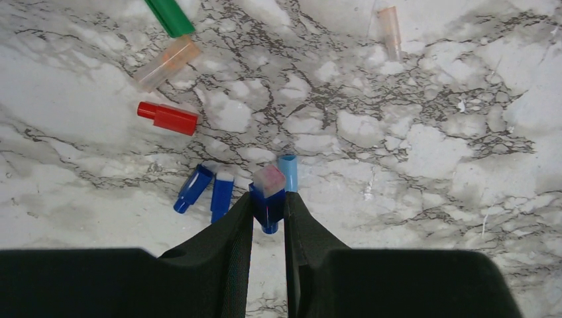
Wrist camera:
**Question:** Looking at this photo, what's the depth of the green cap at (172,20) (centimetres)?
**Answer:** The green cap at (172,20) sits about 15.5 centimetres away.

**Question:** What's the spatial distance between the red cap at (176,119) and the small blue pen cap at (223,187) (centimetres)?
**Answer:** Best guess: 5.2 centimetres.

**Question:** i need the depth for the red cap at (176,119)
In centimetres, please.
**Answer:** Looks like 17.0 centimetres.

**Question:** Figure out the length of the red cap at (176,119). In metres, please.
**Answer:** About 0.034 metres, I think.

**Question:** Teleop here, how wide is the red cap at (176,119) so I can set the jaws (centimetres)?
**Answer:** I'd estimate 1.3 centimetres.

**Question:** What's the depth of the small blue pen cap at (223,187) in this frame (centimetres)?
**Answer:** Maybe 19.0 centimetres.

